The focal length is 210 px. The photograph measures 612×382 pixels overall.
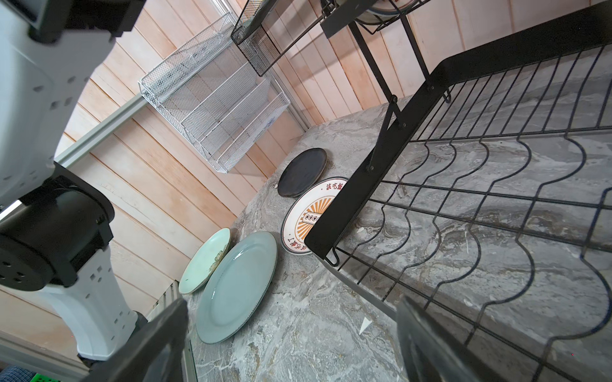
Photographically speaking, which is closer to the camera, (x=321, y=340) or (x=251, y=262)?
(x=321, y=340)

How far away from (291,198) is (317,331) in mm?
329

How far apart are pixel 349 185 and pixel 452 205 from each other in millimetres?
130

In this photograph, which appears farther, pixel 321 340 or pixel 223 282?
pixel 223 282

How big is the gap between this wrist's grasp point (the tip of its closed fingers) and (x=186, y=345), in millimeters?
42

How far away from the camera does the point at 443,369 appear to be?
69 millimetres

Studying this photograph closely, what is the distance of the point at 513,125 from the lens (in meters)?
0.287

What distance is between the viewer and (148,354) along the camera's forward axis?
0.063 metres

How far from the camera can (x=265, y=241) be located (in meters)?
0.473

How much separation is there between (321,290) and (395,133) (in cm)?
26.0

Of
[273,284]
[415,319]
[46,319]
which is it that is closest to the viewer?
[415,319]

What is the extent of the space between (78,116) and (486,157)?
34.68 inches

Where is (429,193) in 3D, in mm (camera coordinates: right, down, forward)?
(198, 7, 303)

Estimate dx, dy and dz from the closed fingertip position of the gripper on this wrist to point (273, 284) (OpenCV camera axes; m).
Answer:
(-0.031, 0.116, 0.298)

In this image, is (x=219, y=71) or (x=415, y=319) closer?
(x=415, y=319)

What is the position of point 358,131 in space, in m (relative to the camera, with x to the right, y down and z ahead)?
(0.182, -0.143, 0.580)

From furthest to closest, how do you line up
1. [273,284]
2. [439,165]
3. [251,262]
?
[251,262], [273,284], [439,165]

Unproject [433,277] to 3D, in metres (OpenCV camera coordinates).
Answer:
(0.155, 0.092, 0.232)

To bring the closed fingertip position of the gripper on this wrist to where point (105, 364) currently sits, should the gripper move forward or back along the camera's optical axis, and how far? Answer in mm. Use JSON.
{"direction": "back", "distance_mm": 38}

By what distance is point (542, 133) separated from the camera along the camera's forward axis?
0.252m

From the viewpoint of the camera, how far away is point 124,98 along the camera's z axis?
616 millimetres

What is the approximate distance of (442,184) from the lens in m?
0.300

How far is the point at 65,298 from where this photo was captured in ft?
0.760

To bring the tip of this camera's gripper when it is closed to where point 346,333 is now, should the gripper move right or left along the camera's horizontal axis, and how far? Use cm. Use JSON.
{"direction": "right", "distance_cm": 6.8}

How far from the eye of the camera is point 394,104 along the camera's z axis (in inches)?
13.10

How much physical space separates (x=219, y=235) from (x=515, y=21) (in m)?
0.786

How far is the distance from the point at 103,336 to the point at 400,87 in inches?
29.02
